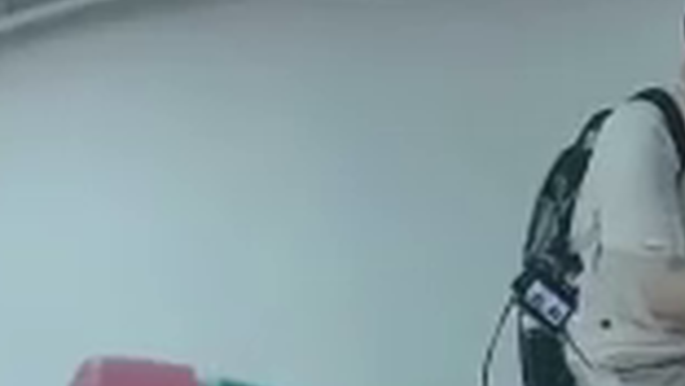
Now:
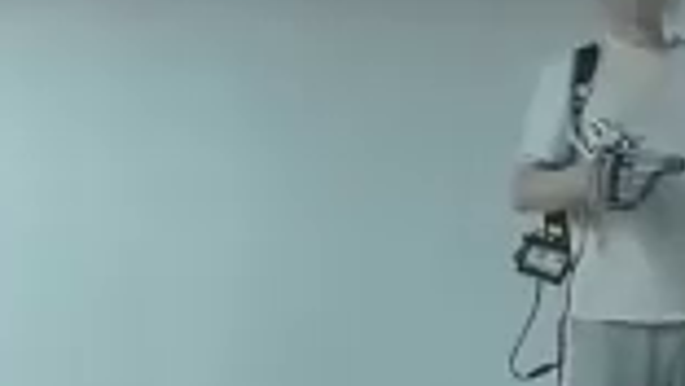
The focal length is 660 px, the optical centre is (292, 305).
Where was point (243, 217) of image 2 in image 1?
[323, 251]
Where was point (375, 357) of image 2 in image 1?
[475, 369]
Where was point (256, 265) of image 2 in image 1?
[343, 296]
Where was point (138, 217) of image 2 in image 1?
[221, 267]
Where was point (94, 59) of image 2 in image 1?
[155, 123]
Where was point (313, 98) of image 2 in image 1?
[372, 124]
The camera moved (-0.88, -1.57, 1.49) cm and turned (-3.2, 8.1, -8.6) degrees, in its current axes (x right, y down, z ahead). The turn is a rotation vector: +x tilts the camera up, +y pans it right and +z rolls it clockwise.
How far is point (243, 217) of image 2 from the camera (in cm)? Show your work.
In image 1: (323, 251)
Lens distortion: small
Without the rotation = (323, 251) rotated by (3.2, -8.1, 8.6) degrees = (240, 212)
Parallax in y = 212 - 217 = -5 px, too small to triangulate
Depth by eye ≈ 197.4 cm
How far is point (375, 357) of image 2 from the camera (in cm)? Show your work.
In image 1: (475, 369)
Lens distortion: small
Without the rotation = (475, 369) rotated by (3.2, -8.1, 8.6) degrees = (369, 350)
Parallax in y = 350 - 357 = -7 px, too small to triangulate
Depth by eye ≈ 194.9 cm
